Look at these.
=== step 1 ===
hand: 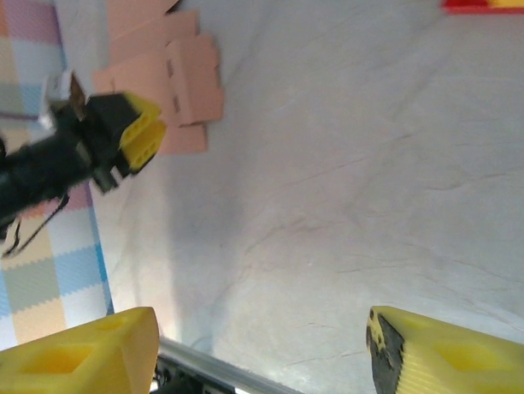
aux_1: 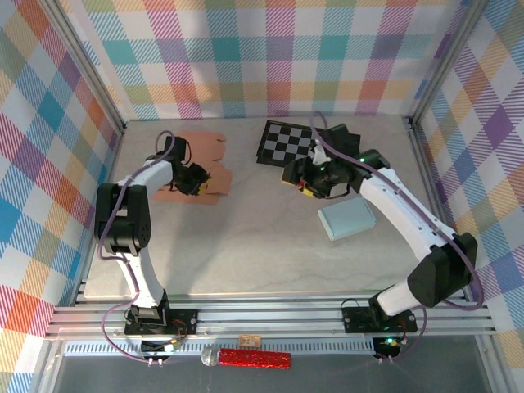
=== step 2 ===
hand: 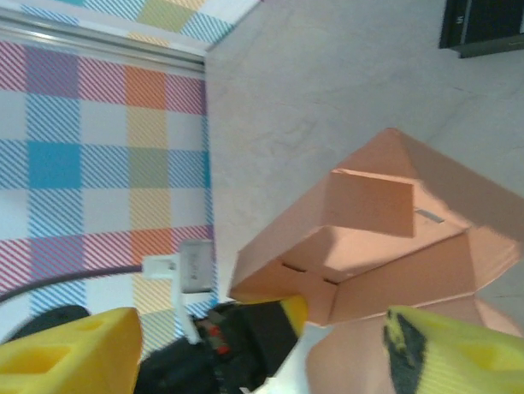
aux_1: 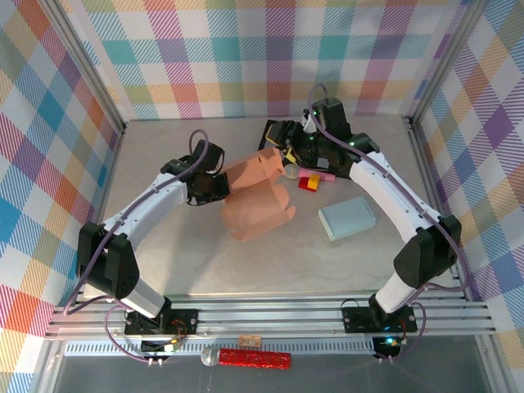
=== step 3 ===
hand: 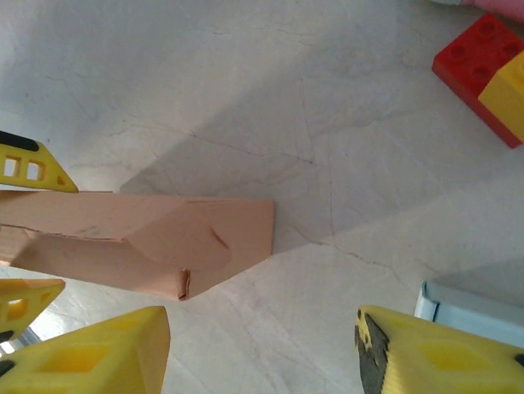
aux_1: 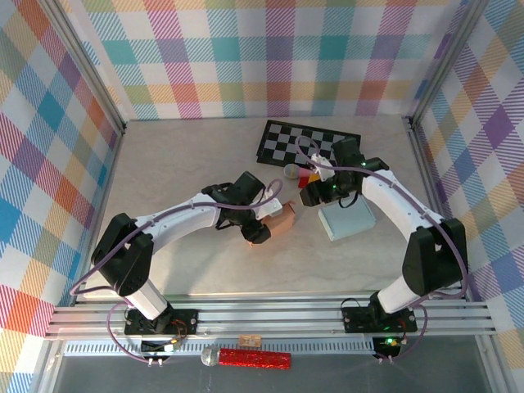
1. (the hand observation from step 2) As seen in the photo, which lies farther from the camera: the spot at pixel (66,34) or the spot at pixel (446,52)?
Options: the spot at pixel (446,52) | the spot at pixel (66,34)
the spot at pixel (66,34)
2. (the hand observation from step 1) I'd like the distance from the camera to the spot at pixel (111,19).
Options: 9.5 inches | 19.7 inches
19.7 inches
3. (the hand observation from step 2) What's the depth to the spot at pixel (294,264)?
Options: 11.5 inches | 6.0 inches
11.5 inches
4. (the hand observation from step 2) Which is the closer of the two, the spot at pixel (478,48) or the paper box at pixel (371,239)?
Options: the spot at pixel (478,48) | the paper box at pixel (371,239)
the paper box at pixel (371,239)
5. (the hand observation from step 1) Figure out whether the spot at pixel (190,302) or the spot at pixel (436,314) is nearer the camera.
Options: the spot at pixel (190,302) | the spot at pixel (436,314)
the spot at pixel (436,314)
